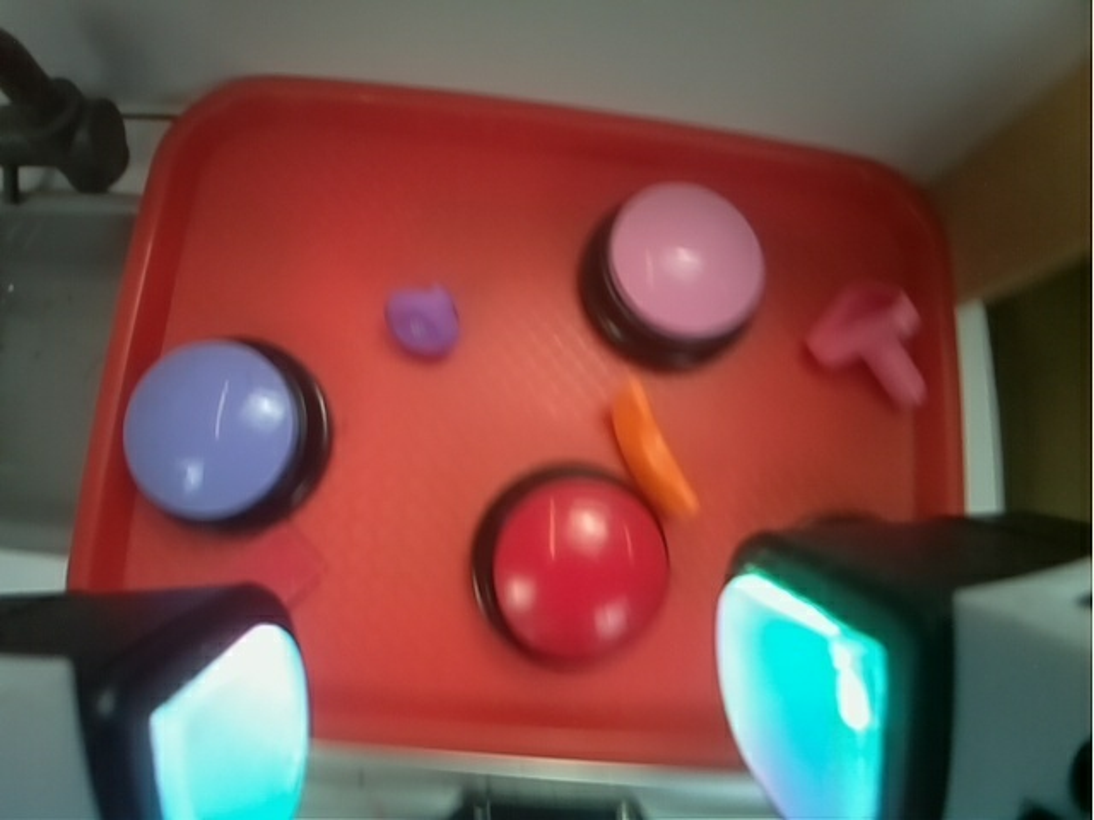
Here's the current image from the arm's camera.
> Would the purple button near column 214, row 434 slide through a gap that the red tray near column 305, row 197 only barely fits through?
yes
> If a slot were just wide enough for the purple button near column 214, row 434 to pass through, could the red tray near column 305, row 197 pass through it too?
no
